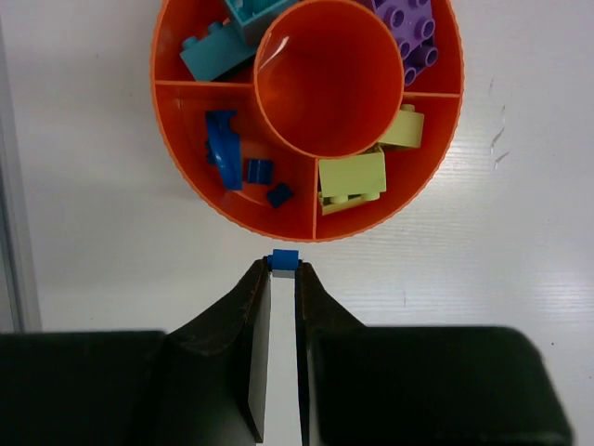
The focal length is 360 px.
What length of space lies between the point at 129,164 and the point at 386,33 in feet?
0.620

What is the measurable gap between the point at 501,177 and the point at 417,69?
160mm

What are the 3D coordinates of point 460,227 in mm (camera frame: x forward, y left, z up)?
(307, -136, -3)

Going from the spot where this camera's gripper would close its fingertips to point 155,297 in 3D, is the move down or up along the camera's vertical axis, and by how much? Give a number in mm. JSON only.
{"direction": "down", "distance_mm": 38}

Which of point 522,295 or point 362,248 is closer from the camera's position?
point 362,248

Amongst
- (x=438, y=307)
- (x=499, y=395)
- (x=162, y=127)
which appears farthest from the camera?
(x=438, y=307)

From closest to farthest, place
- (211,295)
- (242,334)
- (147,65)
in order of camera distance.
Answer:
(242,334)
(147,65)
(211,295)

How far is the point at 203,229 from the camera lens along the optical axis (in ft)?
0.885

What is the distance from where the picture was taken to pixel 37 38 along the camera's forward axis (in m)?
0.224

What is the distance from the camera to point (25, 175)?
24.1 cm

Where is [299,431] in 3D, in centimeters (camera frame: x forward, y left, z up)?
(32.7, 0.1, -18.8)

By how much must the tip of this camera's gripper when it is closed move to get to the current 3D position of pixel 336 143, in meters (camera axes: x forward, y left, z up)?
(0.036, -0.025, 0.059)

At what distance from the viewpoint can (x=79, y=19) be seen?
0.225 metres

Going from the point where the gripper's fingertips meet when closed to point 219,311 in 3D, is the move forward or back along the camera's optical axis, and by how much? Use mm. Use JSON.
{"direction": "back", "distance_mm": 58}

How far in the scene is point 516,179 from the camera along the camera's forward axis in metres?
0.306

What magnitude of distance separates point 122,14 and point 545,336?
44.6 centimetres

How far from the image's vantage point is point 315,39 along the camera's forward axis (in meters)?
0.181

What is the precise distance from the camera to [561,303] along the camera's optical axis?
346mm

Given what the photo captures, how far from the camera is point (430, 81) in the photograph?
0.194 m

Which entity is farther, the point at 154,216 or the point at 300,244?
the point at 300,244

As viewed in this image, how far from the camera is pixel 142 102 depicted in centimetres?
24.2

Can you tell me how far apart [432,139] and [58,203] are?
0.807ft

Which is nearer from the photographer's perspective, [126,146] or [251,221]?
[251,221]

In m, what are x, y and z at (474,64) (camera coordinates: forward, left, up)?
(0.277, -0.134, 0.122)

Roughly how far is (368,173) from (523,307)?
0.858 ft

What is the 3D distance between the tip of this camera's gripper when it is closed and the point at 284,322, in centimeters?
16.3

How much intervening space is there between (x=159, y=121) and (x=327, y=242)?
166 mm
